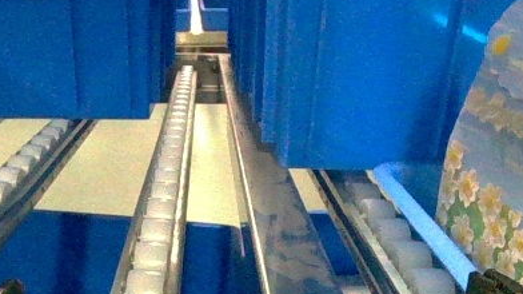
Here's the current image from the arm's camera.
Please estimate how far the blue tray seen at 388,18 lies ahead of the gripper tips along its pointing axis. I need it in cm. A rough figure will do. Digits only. 31
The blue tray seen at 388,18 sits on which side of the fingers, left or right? right
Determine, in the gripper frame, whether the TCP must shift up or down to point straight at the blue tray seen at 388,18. down
